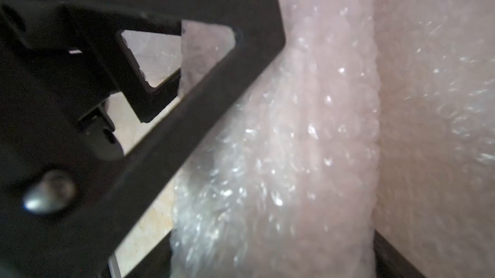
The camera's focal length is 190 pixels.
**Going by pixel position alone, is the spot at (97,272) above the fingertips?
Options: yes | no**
no

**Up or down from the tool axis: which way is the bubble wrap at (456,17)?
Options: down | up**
up

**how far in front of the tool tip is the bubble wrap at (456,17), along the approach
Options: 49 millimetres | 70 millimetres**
49 millimetres

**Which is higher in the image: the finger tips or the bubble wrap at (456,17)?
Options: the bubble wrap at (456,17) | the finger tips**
the bubble wrap at (456,17)

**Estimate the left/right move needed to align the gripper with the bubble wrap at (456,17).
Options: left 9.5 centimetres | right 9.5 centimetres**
right 9.5 centimetres

